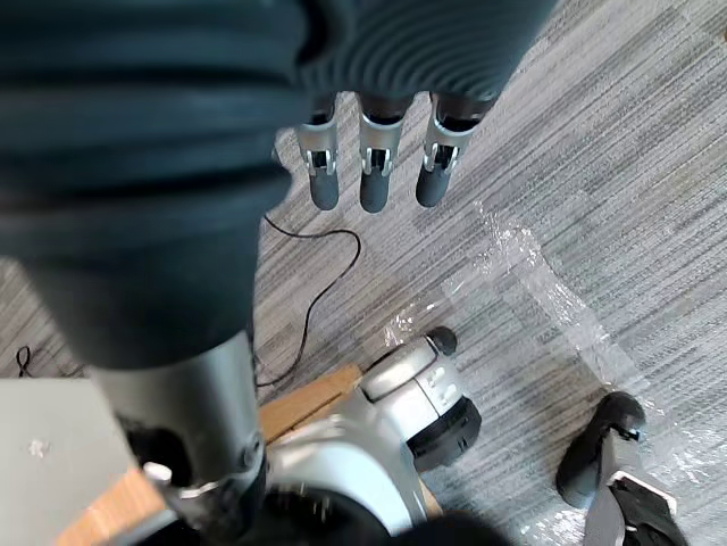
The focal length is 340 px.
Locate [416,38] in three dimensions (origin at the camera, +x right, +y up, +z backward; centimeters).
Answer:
(1.1, 4.5, -6.1)

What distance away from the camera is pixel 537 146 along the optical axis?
67.6 cm

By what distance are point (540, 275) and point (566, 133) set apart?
27.8 centimetres

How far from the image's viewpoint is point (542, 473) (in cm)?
65.0

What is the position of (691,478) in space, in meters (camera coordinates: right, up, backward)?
(0.585, -0.333, -0.580)

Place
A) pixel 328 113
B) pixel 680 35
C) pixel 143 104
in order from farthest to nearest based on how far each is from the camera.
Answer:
pixel 680 35 > pixel 328 113 > pixel 143 104

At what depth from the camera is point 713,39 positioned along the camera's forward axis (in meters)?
0.58

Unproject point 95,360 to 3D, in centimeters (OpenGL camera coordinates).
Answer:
(-4.6, -1.3, -6.1)

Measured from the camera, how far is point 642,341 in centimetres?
61.0

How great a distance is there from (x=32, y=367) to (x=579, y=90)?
5.691ft

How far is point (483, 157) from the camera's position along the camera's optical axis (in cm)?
70.9

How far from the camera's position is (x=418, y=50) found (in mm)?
64

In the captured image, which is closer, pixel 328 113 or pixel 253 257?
pixel 253 257

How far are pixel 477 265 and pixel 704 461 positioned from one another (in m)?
0.51

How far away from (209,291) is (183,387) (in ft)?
0.06

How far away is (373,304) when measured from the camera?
0.77 m

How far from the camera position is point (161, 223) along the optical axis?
51 millimetres

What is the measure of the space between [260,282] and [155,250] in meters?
0.84

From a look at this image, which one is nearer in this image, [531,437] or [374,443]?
[374,443]

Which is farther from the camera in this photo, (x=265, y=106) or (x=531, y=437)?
(x=531, y=437)

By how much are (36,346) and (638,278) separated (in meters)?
1.68

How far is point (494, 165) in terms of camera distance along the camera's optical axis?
2.300 feet

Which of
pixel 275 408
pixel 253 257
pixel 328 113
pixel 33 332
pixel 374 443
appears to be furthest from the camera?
pixel 33 332
